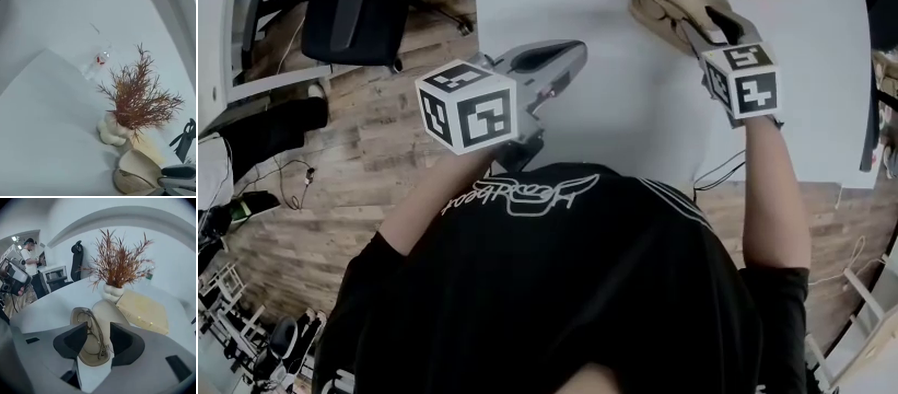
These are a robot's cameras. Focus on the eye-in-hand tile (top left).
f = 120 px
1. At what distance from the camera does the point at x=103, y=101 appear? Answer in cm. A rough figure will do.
65 centimetres
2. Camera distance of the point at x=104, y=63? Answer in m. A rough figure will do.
0.71 metres
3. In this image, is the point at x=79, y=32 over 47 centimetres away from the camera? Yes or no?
yes
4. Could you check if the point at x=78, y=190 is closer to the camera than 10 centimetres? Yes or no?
no
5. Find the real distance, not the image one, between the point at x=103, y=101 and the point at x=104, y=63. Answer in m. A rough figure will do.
0.22 metres
